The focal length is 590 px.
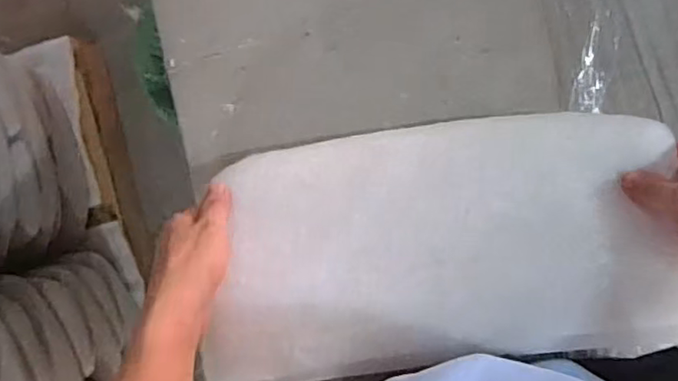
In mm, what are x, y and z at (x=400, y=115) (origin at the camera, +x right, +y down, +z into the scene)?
(65, -77, 607)

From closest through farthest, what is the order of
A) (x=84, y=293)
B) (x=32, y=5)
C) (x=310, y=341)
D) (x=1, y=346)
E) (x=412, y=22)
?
(x=310, y=341)
(x=412, y=22)
(x=1, y=346)
(x=84, y=293)
(x=32, y=5)

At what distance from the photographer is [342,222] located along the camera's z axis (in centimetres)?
55.4

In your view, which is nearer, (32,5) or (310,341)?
(310,341)

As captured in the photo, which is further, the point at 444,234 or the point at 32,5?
the point at 32,5

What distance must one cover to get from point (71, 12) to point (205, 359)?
1316mm

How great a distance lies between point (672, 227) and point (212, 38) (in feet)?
1.62

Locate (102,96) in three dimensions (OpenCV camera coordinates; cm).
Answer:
(-55.3, -22.5, 147.6)

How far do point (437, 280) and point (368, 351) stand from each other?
0.295 feet

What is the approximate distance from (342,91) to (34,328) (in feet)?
2.47

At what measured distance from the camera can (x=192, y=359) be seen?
19.62 inches

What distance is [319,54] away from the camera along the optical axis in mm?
634

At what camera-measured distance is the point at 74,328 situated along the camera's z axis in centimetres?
115.9

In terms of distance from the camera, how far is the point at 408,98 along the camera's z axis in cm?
60.6

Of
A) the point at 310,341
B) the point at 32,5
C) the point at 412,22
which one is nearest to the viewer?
the point at 310,341

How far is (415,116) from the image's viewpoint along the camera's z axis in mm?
602

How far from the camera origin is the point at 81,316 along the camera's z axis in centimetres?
119.2

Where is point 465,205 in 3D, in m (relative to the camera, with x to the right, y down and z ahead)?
(0.118, 0.014, 0.542)

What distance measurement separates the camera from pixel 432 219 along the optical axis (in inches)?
21.51

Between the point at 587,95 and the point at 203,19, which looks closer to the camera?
the point at 587,95

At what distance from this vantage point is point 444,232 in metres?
0.54

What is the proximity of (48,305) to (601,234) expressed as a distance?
3.214ft

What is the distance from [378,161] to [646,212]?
0.794 feet
